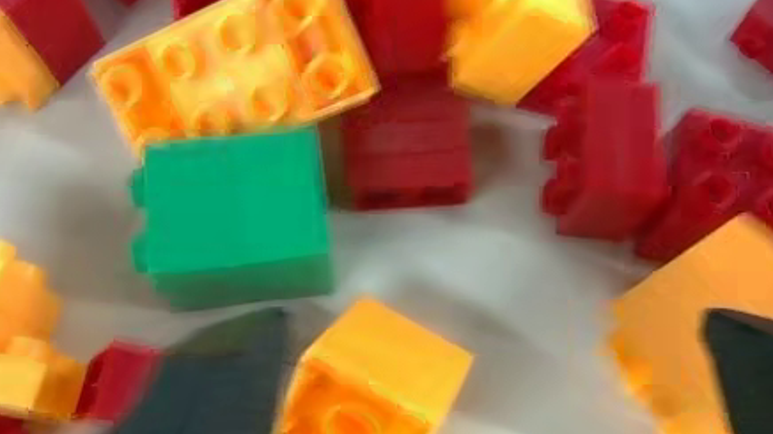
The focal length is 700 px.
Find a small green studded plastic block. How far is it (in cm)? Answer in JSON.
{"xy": [236, 217], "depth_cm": 13.8}
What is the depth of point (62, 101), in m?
0.175
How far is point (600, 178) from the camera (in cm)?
15.5
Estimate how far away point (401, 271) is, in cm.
16.8
